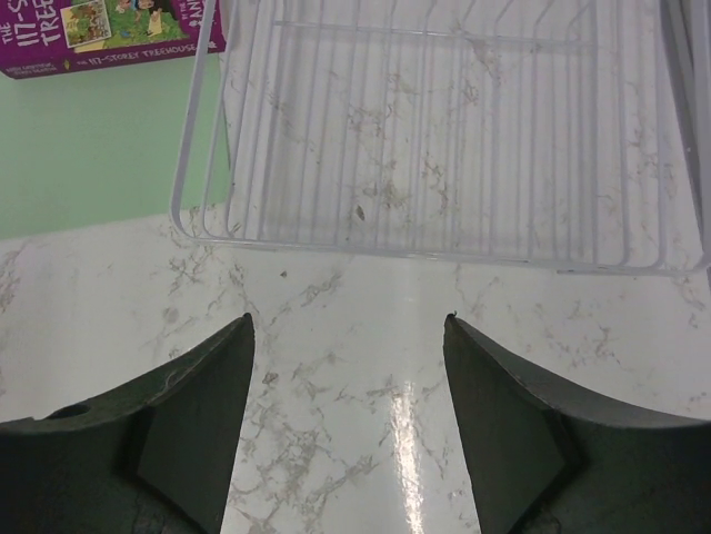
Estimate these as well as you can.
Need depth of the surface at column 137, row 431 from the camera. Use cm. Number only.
7.0
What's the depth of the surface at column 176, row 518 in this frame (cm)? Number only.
8.5
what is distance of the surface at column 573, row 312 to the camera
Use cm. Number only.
34.4
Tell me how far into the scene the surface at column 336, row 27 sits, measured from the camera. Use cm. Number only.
39.0
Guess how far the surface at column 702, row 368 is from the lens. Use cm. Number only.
33.5
